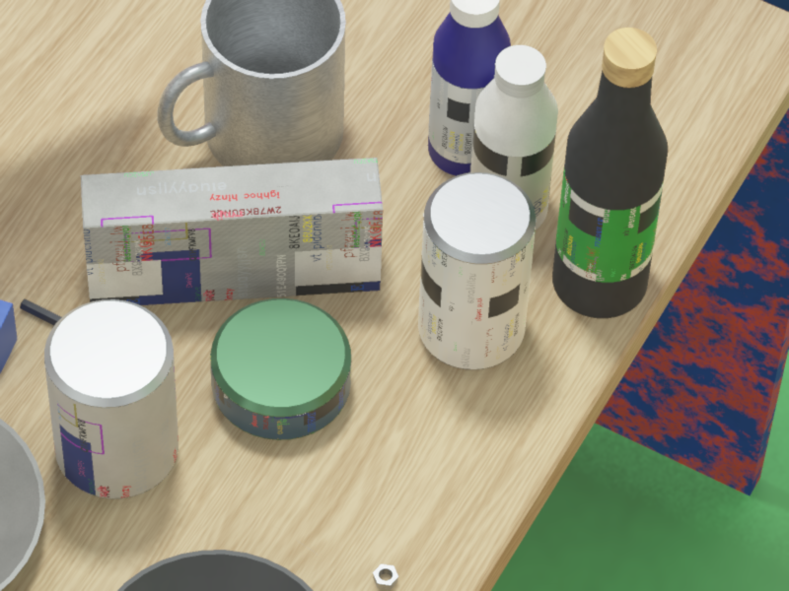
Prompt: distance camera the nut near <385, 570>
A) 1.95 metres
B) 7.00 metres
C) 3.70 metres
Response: A)

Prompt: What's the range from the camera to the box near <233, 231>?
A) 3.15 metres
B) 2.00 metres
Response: B)

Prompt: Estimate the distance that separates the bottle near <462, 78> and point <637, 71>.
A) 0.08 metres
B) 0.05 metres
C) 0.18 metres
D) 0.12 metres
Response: C)

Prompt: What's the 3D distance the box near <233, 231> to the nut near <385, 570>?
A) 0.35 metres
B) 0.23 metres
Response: B)

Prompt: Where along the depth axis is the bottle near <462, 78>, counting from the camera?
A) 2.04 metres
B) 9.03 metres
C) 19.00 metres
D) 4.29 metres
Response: A)

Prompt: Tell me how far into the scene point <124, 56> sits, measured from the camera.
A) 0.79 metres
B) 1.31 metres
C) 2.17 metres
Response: C)

